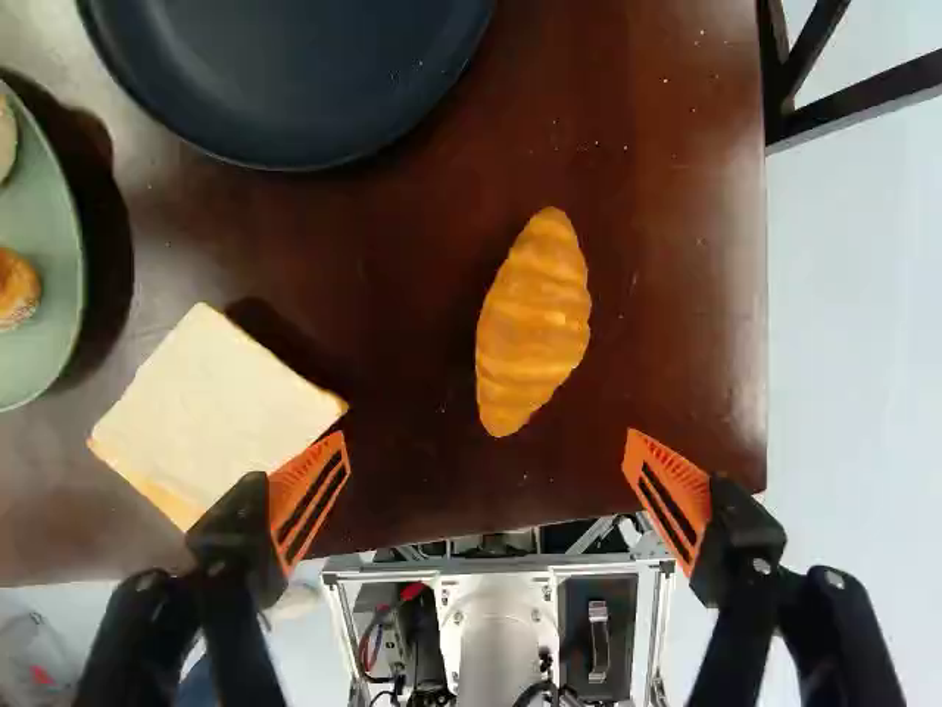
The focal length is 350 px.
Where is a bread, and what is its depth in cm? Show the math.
Pixel: (215, 405)
Opposite edges: (145, 497), (271, 355)
Size in pixels = sqrt((271 - 145)^2 + (497 - 355)^2) = 190 px
True size ≈ 12.9 cm
Depth = focal length * true size / size in pixels = 350 * 12.9 / 190 = 23.8 cm
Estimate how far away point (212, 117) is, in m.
0.204
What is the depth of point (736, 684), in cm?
7.7
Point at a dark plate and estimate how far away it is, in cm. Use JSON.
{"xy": [295, 75], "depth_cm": 20.1}
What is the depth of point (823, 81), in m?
0.773
